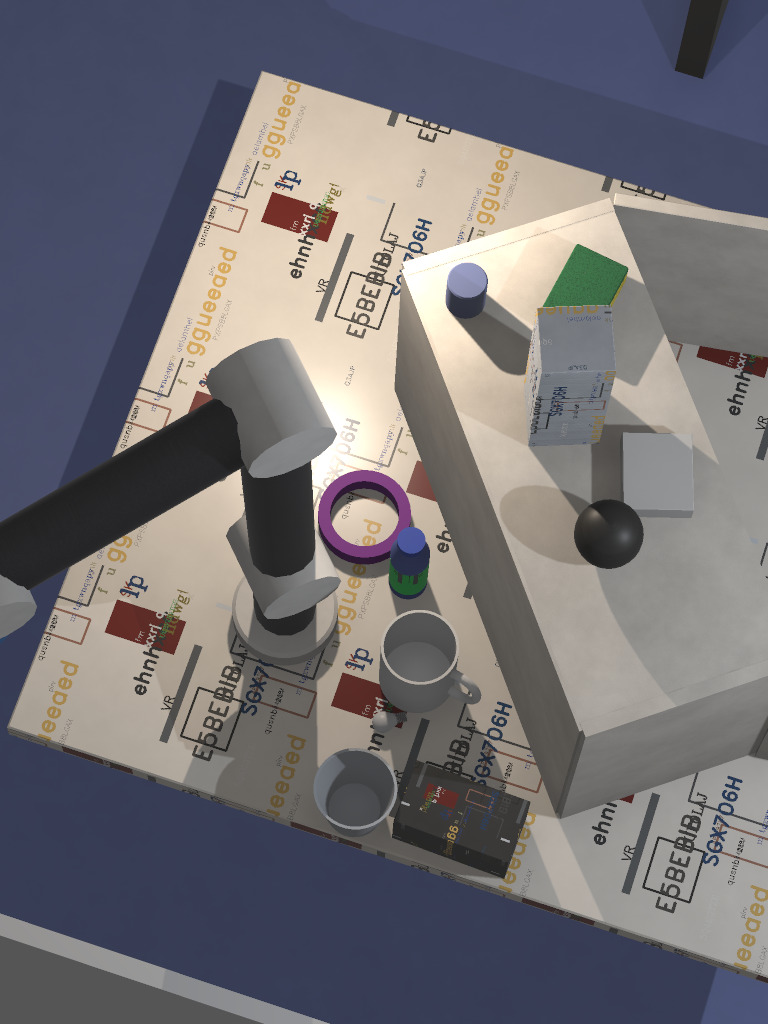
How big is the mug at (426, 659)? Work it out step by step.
Physical size ≈ 9.0 cm
Edge pixels: (379, 668), (458, 654)
Size in the image = √((458 - 379)² + (668 - 654)²) = 80 px
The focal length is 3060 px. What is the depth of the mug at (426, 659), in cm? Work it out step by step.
Depth = focal length × physical size / size in the image = 3060 × 9.0 / 80 = 344.2 cm
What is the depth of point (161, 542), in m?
3.366
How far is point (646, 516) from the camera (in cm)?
304.1
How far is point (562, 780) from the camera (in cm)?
315.6
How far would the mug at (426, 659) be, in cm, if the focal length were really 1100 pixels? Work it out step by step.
Depth = focal length × physical size / size in the image = 1100 × 9.0 / 80 = 123.8 cm
